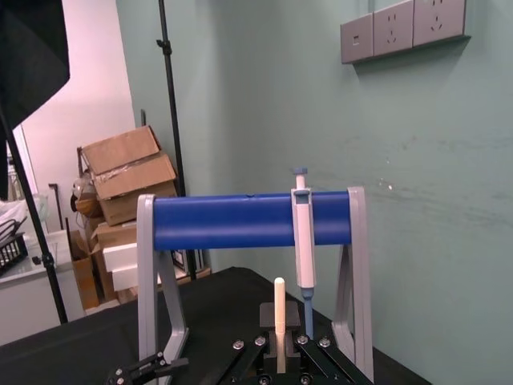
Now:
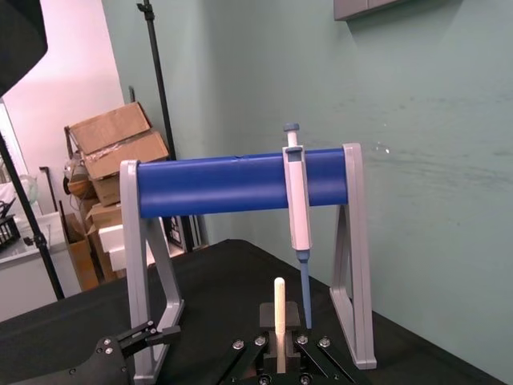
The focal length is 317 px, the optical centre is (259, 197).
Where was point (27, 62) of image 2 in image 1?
[50, 90]
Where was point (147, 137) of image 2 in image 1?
[156, 160]
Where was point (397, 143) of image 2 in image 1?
[400, 181]
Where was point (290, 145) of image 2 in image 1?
[298, 188]
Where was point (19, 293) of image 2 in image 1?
[22, 311]
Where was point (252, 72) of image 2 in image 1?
[262, 105]
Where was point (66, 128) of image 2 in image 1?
[79, 149]
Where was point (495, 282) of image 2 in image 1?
[496, 322]
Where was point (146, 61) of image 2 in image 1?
[159, 87]
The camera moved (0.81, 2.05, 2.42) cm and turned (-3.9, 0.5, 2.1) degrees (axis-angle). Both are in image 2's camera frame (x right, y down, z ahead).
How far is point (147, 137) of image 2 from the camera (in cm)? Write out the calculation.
In image 1: (156, 160)
Lens distortion: small
Without the rotation = (156, 160) rotated by (3.9, -0.5, -2.1) degrees = (150, 142)
Shift in y = 142 - 137 = 5 px, too small to triangulate
Depth by eye ≈ 162.7 cm
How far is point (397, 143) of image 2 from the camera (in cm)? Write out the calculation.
In image 1: (400, 181)
Lens distortion: small
Without the rotation = (400, 181) rotated by (3.9, -0.5, -2.1) degrees = (396, 154)
Shift in y = 154 - 143 = 11 px
Pixels from centre = 154 - 197 = -43 px
Depth = (focal length * move down - pixels from centre * move ahead) / shift = (317 * 2.05 - (-43) * 2.42) / 11 = (649.85 - (-104.06)) / 11 = 753.91 / 11 = 68.5 cm
